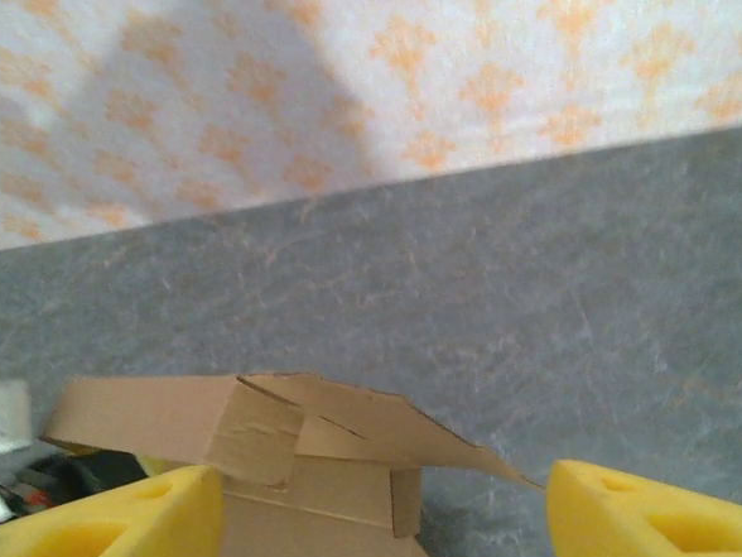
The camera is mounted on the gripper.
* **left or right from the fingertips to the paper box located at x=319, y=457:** left
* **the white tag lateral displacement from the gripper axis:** 21.6 cm left
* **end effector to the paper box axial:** 14.8 cm
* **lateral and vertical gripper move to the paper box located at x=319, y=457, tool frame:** 3.5 cm left, 13.5 cm down
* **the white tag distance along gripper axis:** 15.7 cm
